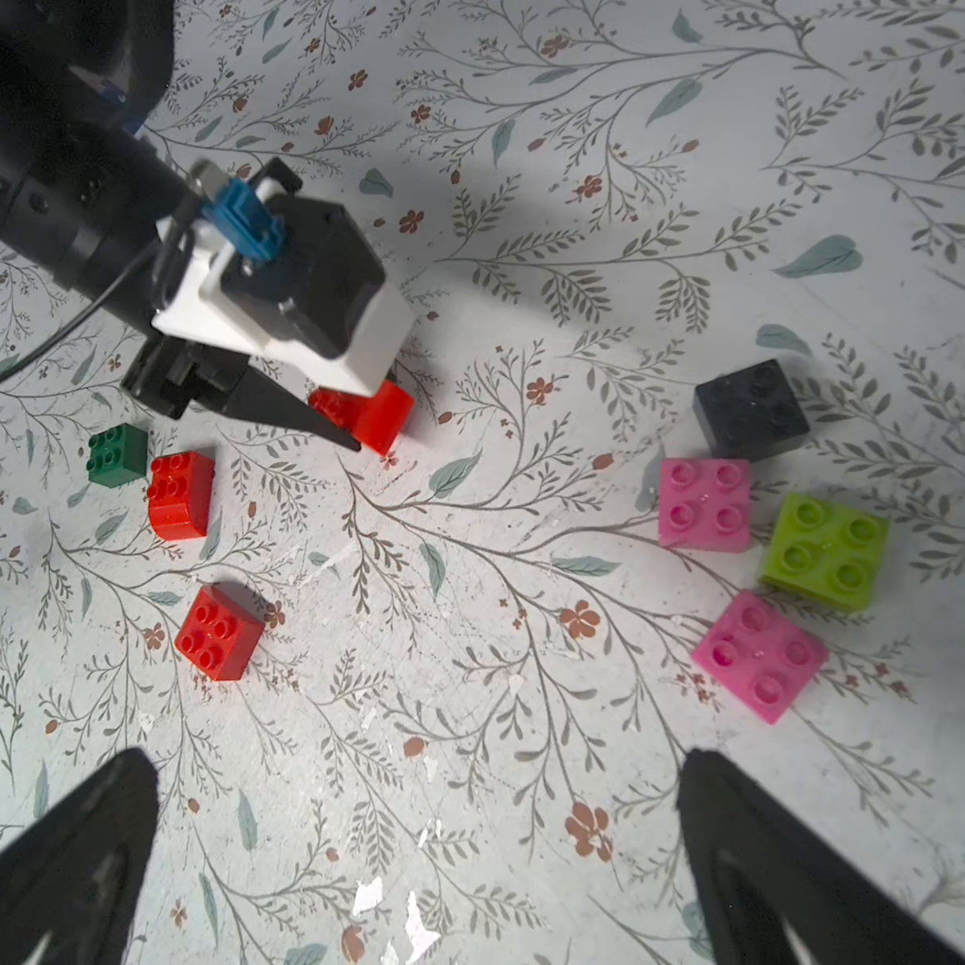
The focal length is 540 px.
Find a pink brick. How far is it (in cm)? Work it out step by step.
Location: (761, 654)
Endpoints: (731, 691), (788, 620)
Span in the image = √((788 - 731)² + (691 - 620)²) = 91 px
True span ≈ 3.1 cm
Distance from the camera = focal length × true span / span in the image = 540 × 3.1 / 91 = 18.4 cm
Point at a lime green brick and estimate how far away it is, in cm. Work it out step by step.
Location: (825, 554)
Endpoints: (811, 598), (840, 506)
Span in the image = √((840 - 811)² + (598 - 506)²) = 96 px
True span ≈ 3.3 cm
Distance from the camera = focal length × true span / span in the image = 540 × 3.3 / 96 = 18.6 cm
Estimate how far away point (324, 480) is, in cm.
31.1
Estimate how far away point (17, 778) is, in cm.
34.0
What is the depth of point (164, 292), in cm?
19.3
